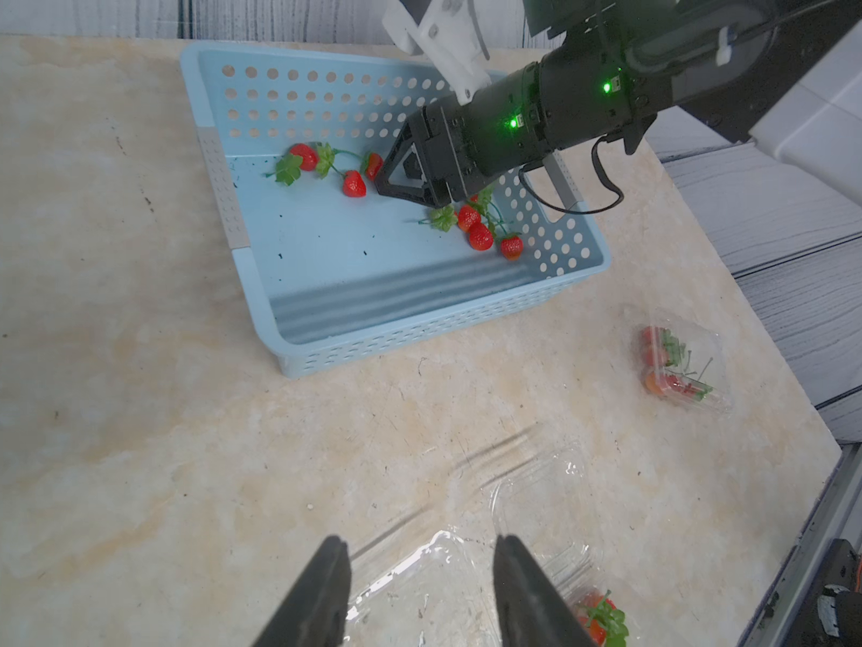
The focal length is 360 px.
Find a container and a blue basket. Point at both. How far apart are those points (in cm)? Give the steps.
Container: pixel (678, 346), depth ≈ 39.2 cm
Blue basket: pixel (358, 281), depth ≈ 30.9 cm
Gap in the image plane ≈ 33.8 cm
Depth gap = 39.2 − 30.9 = 8.3 cm
Total distance = √(gap in the image plane² + depth gap²) = √(33.8² + 8.3²) = 34.8 cm
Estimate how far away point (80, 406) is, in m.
0.219
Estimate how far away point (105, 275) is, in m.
0.246
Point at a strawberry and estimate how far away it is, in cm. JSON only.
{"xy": [354, 190], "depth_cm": 33.1}
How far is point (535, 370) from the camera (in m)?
0.351
